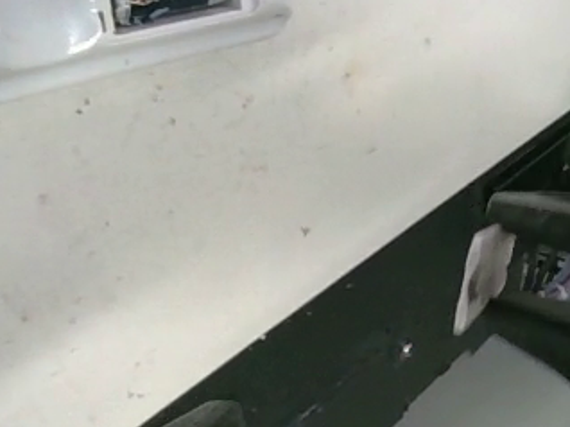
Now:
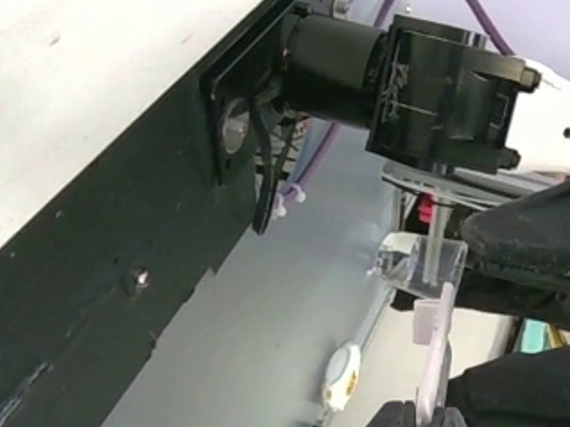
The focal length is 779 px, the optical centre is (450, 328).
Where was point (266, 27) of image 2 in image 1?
[550, 146]
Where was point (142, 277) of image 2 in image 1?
[407, 347]
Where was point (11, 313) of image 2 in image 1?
[298, 359]
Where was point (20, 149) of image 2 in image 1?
[329, 232]
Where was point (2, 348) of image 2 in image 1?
[286, 387]
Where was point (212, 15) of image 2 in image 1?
[503, 134]
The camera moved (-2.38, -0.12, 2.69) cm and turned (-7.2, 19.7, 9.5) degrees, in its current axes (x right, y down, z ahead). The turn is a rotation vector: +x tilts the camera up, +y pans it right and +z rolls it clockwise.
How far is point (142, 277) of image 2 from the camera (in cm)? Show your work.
Match in image 1: (407, 347)
Lens distortion: small
With the camera's turn undone = (407, 347) rotated by (7.2, -19.7, -9.5) degrees = (117, 277)
Shift in x = 117 - 142 = -25 px
Pixels from centre = 117 - 450 = -333 px
Depth = (focal length * move right - pixels from centre * move ahead) / shift = (779 * (-2.38) - (-333) * 2.69) / (-25) = (-1854.02 - (-895.77)) / (-25) = -958.25 / (-25) = 38.3 cm
